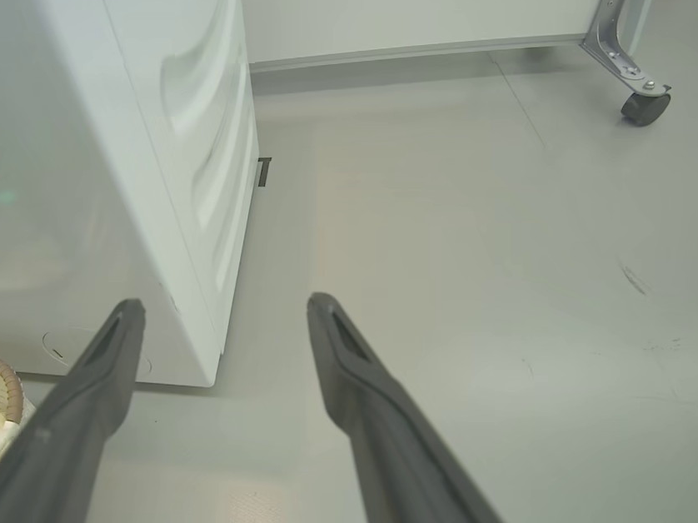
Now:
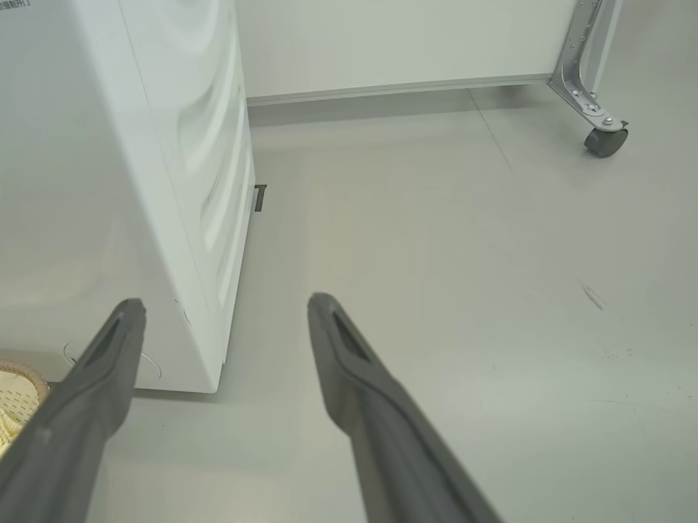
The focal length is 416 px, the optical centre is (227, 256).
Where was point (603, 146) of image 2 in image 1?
[643, 113]
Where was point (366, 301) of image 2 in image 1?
[379, 284]
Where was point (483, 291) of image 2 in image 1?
[510, 273]
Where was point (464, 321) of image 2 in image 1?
[489, 308]
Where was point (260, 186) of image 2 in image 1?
[264, 160]
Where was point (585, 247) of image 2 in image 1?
[625, 225]
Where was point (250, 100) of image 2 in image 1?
[253, 65]
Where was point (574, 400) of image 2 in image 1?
[613, 397]
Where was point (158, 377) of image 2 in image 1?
[148, 371]
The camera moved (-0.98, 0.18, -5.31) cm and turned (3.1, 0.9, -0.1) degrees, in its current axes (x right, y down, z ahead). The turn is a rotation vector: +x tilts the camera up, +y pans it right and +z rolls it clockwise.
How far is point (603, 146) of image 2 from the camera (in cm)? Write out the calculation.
Same point in image 1: (643, 113)
Lens distortion: too large to triangulate
Depth: about 68.6 cm
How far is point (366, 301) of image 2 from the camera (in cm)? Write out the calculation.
Same point in image 1: (379, 284)
Lens distortion: small
With the camera's turn undone = (379, 284) rotated by (-3.1, -0.9, 0.1) degrees = (372, 307)
Disparity in x = 372 - 366 = 6 px, too small to triangulate
Depth: about 56.8 cm
